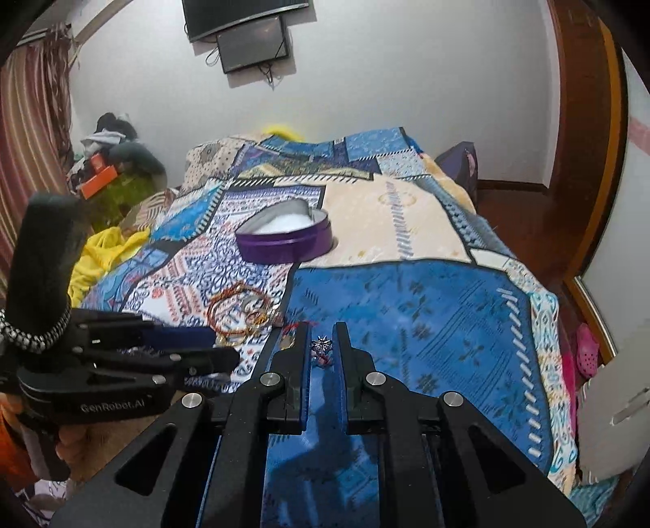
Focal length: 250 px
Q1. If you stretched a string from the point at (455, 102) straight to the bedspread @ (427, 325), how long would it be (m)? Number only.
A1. 1.61

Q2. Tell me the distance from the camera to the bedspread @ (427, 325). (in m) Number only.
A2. 0.15

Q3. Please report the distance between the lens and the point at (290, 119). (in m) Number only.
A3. 1.30

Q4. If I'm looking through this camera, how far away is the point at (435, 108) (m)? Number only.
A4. 1.16

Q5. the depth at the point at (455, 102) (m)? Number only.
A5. 1.10

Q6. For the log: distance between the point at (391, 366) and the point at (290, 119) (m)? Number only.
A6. 1.52

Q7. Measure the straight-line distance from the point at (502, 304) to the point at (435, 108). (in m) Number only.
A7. 1.53

